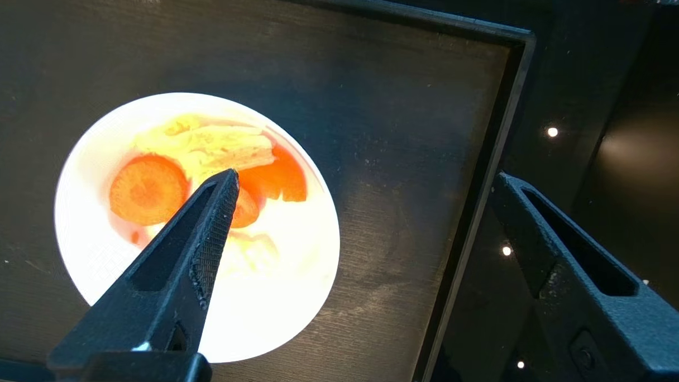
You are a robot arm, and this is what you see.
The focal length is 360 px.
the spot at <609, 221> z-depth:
19.0 centimeters
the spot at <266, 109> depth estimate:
17.4 centimeters
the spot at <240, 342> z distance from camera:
16.3 centimeters
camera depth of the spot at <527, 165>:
18.3 centimeters
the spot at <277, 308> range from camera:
16.9 centimeters
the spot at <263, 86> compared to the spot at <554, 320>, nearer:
the spot at <554, 320>
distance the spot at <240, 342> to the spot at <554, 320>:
13.1 centimeters
